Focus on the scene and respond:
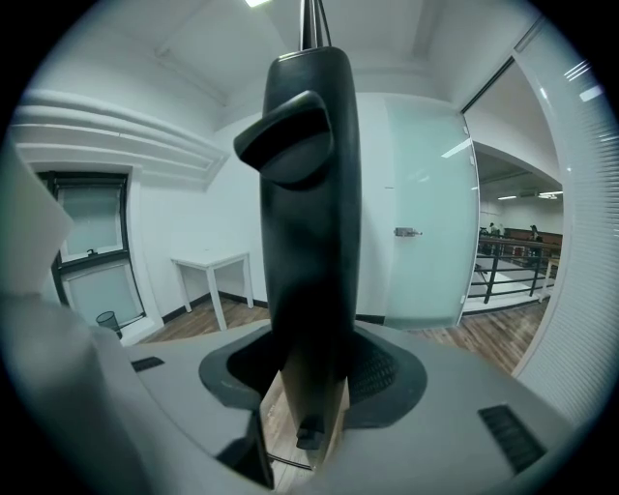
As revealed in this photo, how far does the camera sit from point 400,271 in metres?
1.335

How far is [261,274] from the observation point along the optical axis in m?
1.794

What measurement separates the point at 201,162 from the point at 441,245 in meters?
3.208

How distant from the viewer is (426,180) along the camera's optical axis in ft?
3.671

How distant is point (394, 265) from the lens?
1.347 metres

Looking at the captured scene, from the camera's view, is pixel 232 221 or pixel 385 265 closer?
pixel 385 265

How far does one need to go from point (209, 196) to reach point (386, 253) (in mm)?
2449

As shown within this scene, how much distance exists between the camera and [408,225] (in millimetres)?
1246

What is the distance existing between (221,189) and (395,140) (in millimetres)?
2190

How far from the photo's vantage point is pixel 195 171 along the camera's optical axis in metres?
1.651

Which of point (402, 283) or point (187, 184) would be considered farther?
point (187, 184)

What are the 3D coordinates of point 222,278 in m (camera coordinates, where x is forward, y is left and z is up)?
(2.021, 1.347, -0.485)

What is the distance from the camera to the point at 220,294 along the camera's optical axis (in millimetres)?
2102

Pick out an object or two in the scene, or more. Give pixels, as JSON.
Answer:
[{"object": "frosted glass door", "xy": [426, 223]}]

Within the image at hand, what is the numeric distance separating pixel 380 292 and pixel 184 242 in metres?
2.523

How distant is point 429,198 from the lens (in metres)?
1.139

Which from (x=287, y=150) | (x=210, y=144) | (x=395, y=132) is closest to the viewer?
(x=287, y=150)

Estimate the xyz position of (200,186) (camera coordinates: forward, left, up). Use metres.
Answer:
(1.771, 1.629, 0.907)
